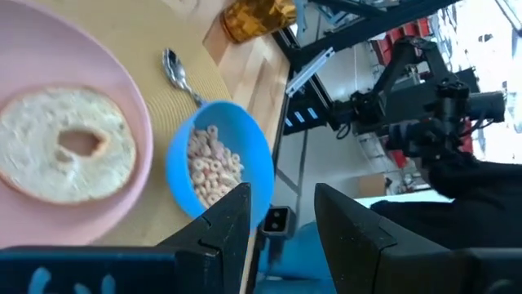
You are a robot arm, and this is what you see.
- Along the tool's up/down axis, how far is the metal spoon from the gripper's pointing line, in m?
- 0.040 m up relative to the gripper axis.
- In 3D, how far are the fingertips from the bagel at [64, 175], in m?
- About 0.192 m straight-line.
- Give the horizontal offset in the image from the fingertips to the metal spoon. Measure in m.
- It's 0.128 m left.
- I need the approach-axis distance from the fingertips to the metal spoon. Measure in m.
- It's 0.262 m.
